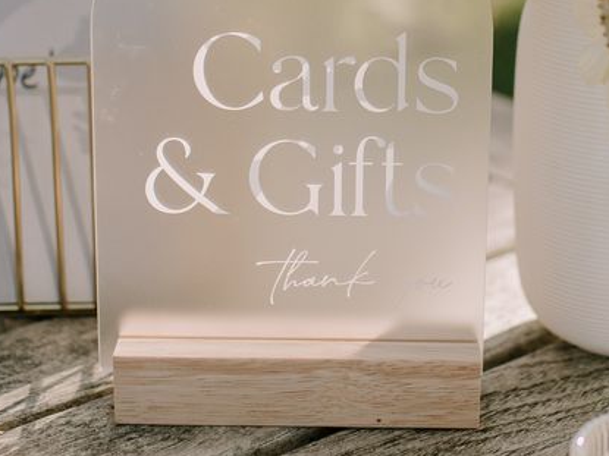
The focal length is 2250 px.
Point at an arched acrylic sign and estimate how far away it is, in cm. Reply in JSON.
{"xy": [291, 144], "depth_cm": 77.8}
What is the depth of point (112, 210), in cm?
77.3
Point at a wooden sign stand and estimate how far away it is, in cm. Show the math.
Pixel: (298, 381)
Endpoints: (113, 379), (479, 386)
Size in the image = sqrt((479 - 113)**2 + (386 - 379)**2) = 366 px
Actual size ~ 12.4 cm
Distance from the camera = focal length * actual size / size in the image = 2250 * 12.4 / 366 = 76.2 cm
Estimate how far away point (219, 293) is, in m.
0.778
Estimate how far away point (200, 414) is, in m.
0.762
